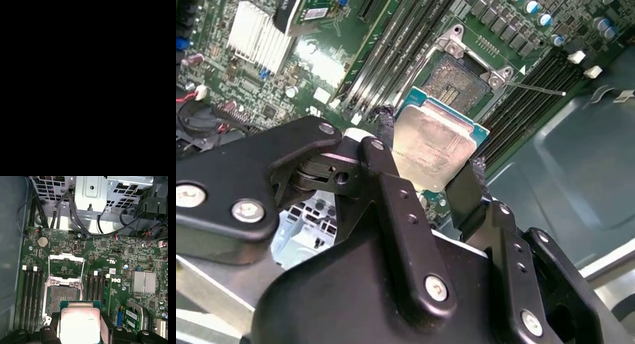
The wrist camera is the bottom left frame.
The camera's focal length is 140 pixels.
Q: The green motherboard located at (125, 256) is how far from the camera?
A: Around 29 cm
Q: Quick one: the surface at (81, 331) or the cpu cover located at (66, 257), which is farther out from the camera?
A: The cpu cover located at (66, 257)
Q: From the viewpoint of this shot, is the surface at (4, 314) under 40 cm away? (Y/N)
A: Y
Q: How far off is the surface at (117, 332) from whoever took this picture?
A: Around 10 cm
